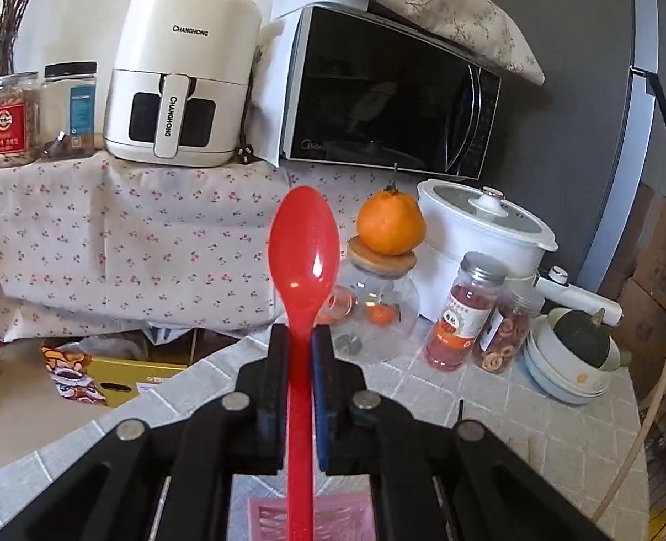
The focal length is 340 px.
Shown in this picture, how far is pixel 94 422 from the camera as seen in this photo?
0.23 m

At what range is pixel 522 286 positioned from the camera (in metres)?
0.40

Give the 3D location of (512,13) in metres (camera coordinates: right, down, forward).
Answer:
(0.520, -0.685, 0.632)

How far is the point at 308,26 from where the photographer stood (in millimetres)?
382

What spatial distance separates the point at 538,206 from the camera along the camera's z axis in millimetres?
718

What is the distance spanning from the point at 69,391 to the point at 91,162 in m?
0.41

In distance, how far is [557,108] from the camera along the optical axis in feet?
2.03

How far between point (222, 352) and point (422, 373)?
9.59 inches

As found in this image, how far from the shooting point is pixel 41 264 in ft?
1.29

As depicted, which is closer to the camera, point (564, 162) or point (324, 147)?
point (324, 147)

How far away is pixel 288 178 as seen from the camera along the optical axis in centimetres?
53.8

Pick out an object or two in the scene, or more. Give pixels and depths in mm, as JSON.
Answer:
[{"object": "white cooker", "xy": [480, 245], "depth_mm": 406}, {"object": "red plastic spoon", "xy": [302, 256], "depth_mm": 130}, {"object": "air fryer", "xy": [180, 74], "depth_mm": 362}]

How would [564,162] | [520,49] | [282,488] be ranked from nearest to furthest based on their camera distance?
1. [282,488]
2. [520,49]
3. [564,162]

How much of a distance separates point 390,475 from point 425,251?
43.4 cm

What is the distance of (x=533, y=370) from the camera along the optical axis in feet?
1.34

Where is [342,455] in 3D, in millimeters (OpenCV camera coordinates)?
(3, 41, 68)

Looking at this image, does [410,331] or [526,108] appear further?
[526,108]

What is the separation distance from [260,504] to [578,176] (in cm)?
83.1
